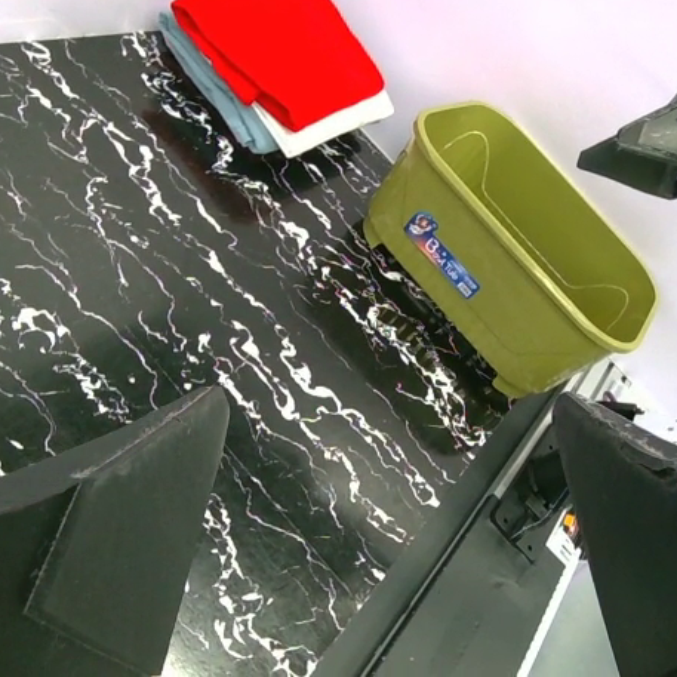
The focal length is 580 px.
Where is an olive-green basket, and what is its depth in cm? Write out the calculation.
Location: (491, 228)
Edge pixels: (410, 144), (599, 358)
Size in pixels = √((599 - 410)² + (358 - 144)²) = 286 px
Actual size ≈ 33.1 cm
Depth = focal length × actual size / size in pixels = 580 × 33.1 / 286 = 67.1 cm
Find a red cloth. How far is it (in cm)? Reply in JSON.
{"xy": [277, 39], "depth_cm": 73.8}
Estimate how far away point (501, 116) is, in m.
0.842
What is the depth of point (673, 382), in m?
0.905
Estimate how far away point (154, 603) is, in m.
0.106
